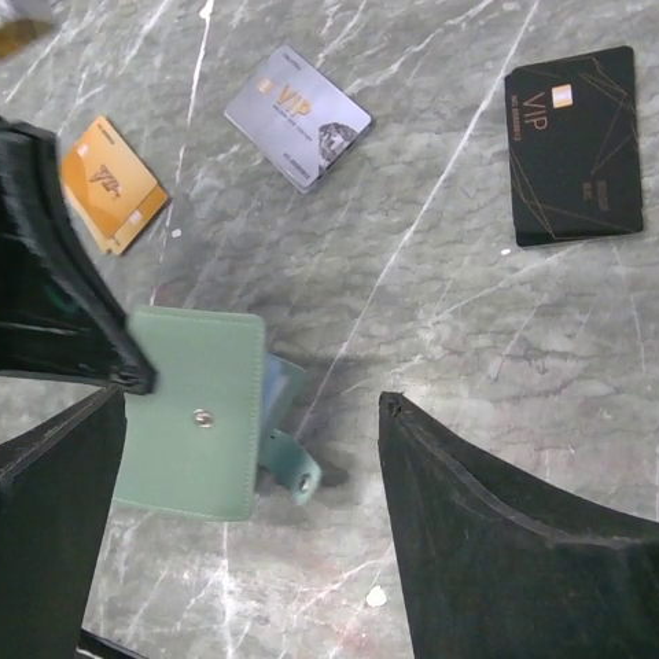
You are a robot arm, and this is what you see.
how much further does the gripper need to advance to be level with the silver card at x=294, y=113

248 mm

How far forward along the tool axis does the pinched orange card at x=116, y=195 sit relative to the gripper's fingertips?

254 mm

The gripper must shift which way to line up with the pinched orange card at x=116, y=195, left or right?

Left

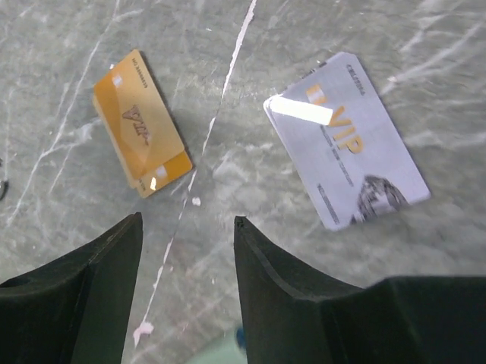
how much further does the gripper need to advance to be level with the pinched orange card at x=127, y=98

129 mm

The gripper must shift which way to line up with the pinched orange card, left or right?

Left

